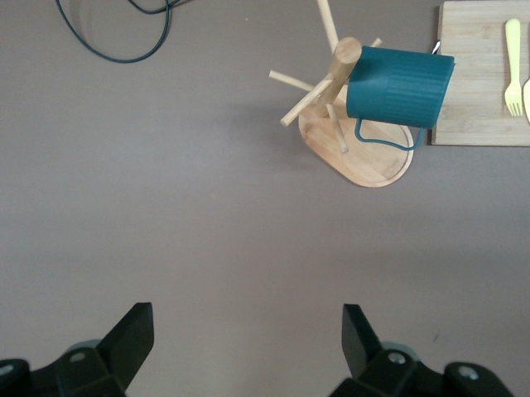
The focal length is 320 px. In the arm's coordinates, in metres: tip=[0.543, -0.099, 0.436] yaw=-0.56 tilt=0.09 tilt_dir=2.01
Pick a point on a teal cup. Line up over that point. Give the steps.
Teal cup: at (396, 87)
Where the gripper would land: (281, 226)
Error right in the picture ≈ 0.134 m
Error up in the picture ≈ 0.174 m
Picture right, in the arm's axes = (cos(yaw), sin(yaw)) = (cos(-0.56), sin(-0.56)) = (0.847, -0.531)
Picture up, in the arm's axes = (-sin(yaw), cos(yaw)) = (0.531, 0.847)
Move = error right × picture right + error up × picture up = 0.134 × (0.847, -0.531) + 0.174 × (0.531, 0.847) = (0.206, 0.076) m
Goal = tip + move = (0.543, -0.099) + (0.206, 0.076) = (0.749, -0.023) m
Length of the move = √(0.206² + 0.076²) = 0.220 m
Already lined up (within 0.02 m)? 0.220 ≥ 0.02, so no
